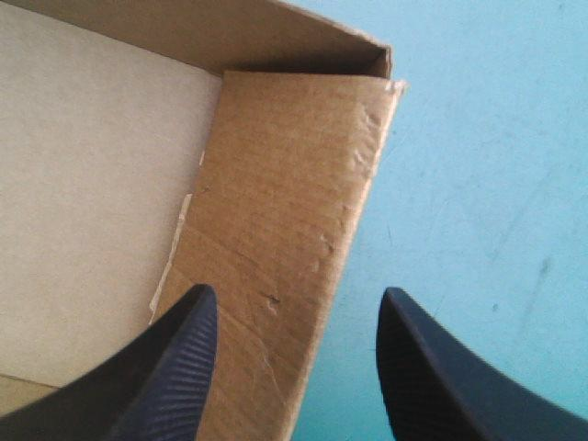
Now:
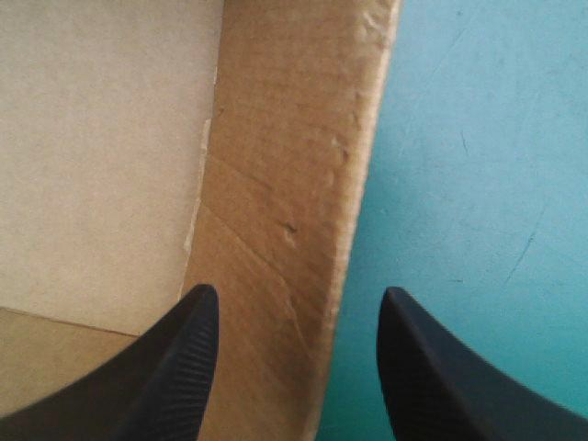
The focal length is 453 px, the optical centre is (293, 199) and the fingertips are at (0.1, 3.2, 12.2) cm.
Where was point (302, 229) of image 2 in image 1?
[285, 301]
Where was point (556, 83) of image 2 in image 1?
[459, 195]
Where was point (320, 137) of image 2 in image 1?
[309, 232]
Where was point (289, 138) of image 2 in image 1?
[280, 227]
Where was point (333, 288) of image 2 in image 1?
[311, 350]
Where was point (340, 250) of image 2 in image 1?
[319, 320]
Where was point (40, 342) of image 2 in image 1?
out of view
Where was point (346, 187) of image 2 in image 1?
[329, 273]
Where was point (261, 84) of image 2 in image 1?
[254, 178]
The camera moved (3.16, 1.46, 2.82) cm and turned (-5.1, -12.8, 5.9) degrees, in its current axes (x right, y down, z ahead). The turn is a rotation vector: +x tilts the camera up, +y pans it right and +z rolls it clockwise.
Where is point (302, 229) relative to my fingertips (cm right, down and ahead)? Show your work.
In image 1: (285, 301)
Lens distortion: small
With the camera's turn undone = (285, 301) rotated by (5.1, 12.8, -5.9) degrees = (395, 256)
Disparity in x = 395 - 302 = 93 px
Pixels from centre = 395 - 293 = 102 px
Depth = (focal length * move right - pixels from centre * move ahead) / disparity = (453 * 3.16 - 102 * 2.82) / 93 = (1431.48 - 287.64) / 93 = 1143.84 / 93 = 12.3 cm
Right of the camera = (x - centre x) * depth / focal length = (302 - 293) * 12.3 / 453 = 0.2 cm
Down from the camera = (y - centre y) * depth / focal length = (229 - 199) * 12.3 / 453 = 0.8 cm
From the fingertips = (right, down, depth) - fingertips = (0.2, 0.8, 12.3) - (0.1, 3.2, 12.2) = (0.1, -2.4, 0.1) cm
If I closed now, would that point be between the fingertips? no
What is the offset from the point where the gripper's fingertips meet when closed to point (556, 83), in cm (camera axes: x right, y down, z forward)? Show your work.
In image 1: (459, 195)
Lens distortion: small
With the camera's turn undone = (459, 195) rotated by (5.1, 12.8, -5.9) degrees = (584, 127)
Disparity in y = 127 - 83 = 44 px
Pixels from centre = 127 - 199 = -72 px
Depth = (focal length * move down - pixels from centre * move ahead) / disparity = (453 * 1.46 - (-72) * 2.82) / 44 = (661.38 - (-203.04)) / 44 = 864.42 / 44 = 19.6 cm
Right of the camera = (x - centre x) * depth / focal length = (556 - 293) * 19.6 / 453 = 11.4 cm
Down from the camera = (y - centre y) * depth / focal length = (83 - 199) * 19.6 / 453 = -5.0 cm
From the fingertips = (right, down, depth) - fingertips = (11.4, -5.0, 19.6) - (0.1, 3.2, 12.2) = (11.3, -8.2, 7.4) cm
If I closed now, would that point be between the fingertips? no
